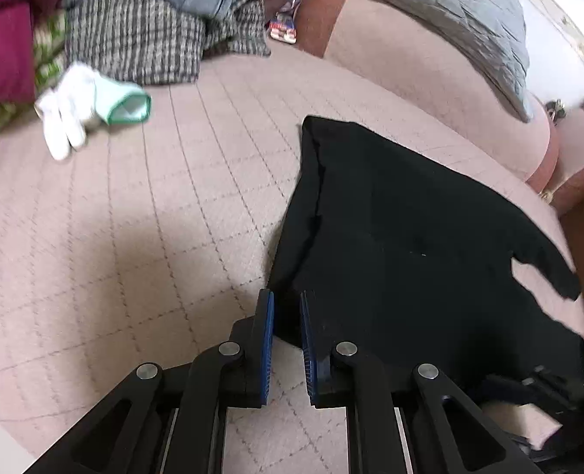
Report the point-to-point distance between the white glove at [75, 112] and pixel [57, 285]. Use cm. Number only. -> 15
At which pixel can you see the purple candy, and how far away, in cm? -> no purple candy in view
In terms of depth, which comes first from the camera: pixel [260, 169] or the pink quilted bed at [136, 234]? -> pink quilted bed at [136, 234]
